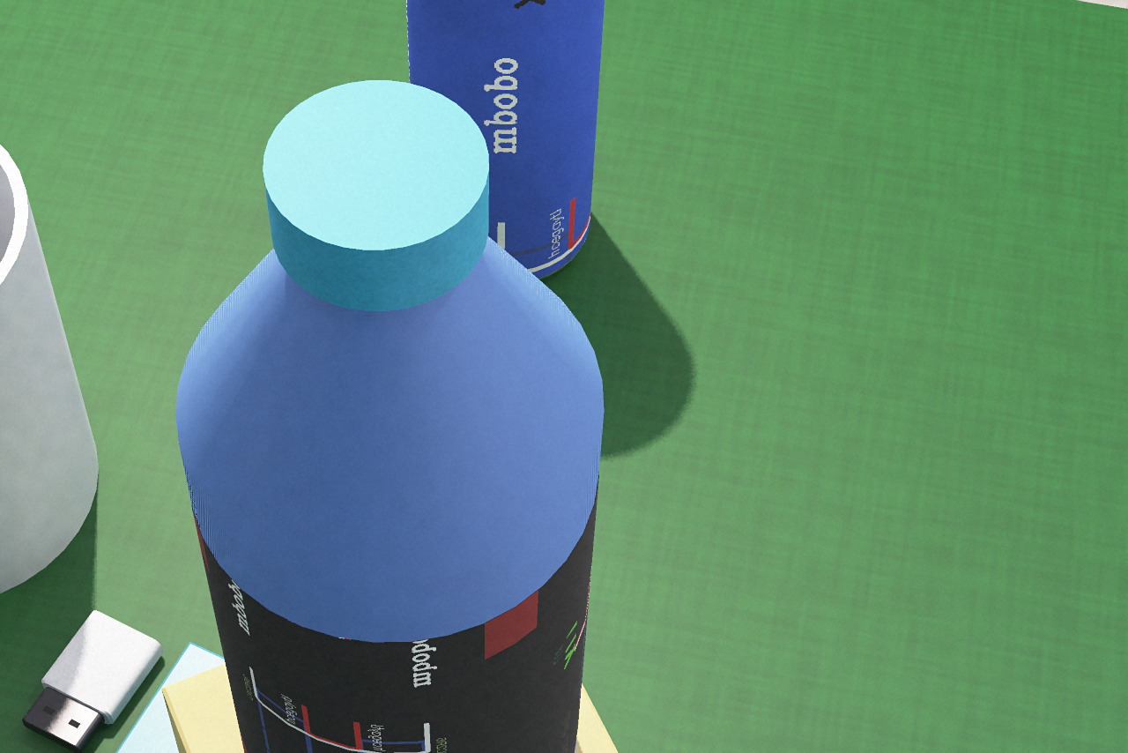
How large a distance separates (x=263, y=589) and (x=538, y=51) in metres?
0.26

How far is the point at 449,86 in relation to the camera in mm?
552

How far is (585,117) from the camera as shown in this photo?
0.57 meters

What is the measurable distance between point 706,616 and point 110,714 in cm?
15.8

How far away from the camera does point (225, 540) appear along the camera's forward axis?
12.26 inches

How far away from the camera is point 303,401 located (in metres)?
0.29

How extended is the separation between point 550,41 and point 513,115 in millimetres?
27

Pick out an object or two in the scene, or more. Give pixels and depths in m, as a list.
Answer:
- bottle (393, 451): 0.292 m

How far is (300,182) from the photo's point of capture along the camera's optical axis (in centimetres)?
27.3

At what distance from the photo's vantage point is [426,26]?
0.54 m

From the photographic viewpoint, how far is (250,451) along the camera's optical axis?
0.30 meters

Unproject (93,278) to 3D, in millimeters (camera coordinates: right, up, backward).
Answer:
(-140, 29, -616)

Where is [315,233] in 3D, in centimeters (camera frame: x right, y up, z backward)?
(-3.2, 1.9, -26.9)

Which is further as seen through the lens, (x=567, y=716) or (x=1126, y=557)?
(x=1126, y=557)

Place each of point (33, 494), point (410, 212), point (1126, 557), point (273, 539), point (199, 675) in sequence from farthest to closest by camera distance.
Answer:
point (1126, 557) → point (33, 494) → point (199, 675) → point (273, 539) → point (410, 212)

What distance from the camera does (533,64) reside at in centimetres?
54.1

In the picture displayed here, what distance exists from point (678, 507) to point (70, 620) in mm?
167

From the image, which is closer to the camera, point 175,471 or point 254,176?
point 175,471
